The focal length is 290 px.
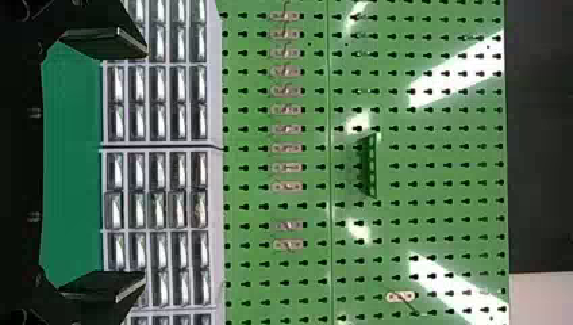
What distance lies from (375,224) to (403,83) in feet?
1.264

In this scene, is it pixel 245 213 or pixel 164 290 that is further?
pixel 245 213

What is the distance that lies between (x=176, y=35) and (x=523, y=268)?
1147 mm

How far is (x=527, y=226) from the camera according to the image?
876mm

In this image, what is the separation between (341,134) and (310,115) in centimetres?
9.6

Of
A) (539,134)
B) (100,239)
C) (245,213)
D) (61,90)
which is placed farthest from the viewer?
(539,134)

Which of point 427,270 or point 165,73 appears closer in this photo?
point 165,73

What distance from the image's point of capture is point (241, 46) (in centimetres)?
75.8

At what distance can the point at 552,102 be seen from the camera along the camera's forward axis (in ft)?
2.877

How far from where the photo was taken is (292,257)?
758 millimetres

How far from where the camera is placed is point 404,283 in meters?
0.775

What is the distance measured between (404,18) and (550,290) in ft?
3.062

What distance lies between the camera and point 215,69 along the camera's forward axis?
0.675 m

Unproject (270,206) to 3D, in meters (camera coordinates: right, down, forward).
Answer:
(-0.044, 0.106, 0.756)

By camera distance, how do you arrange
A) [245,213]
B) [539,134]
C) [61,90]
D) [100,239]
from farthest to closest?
[539,134]
[245,213]
[100,239]
[61,90]

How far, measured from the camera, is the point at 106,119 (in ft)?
1.931

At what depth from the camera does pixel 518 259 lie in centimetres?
87.5

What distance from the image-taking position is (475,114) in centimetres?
79.2

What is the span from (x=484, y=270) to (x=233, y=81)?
0.845 m

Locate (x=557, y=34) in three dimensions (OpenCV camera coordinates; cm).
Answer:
(81.6, -39.6, 87.6)

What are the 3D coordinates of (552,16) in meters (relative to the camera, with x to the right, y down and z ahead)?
(0.797, -0.447, 0.874)

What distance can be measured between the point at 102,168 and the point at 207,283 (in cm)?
31.5

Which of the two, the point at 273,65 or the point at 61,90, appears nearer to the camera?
the point at 61,90
